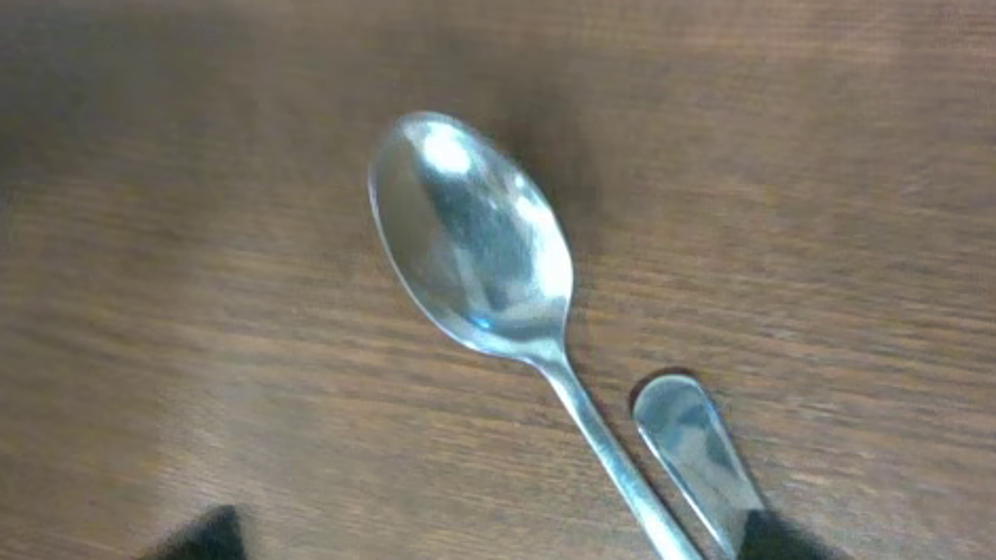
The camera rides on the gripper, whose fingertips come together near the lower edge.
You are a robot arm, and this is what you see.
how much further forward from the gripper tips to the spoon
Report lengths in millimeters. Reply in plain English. Around 92 mm to go.
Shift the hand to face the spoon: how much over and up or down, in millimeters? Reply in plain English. 4 mm to the left and 10 mm up.
